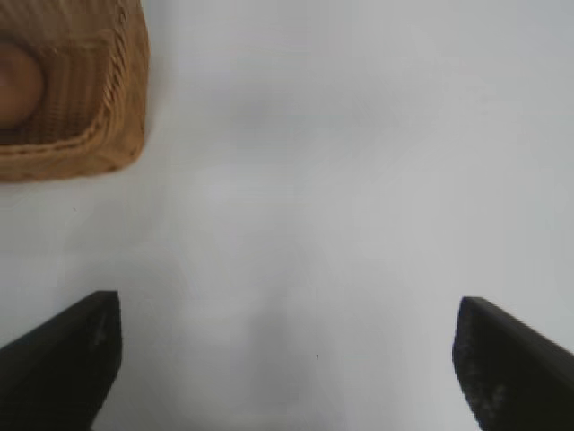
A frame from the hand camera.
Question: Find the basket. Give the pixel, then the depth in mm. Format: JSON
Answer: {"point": [122, 136], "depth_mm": 316}

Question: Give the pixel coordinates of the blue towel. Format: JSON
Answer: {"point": null}

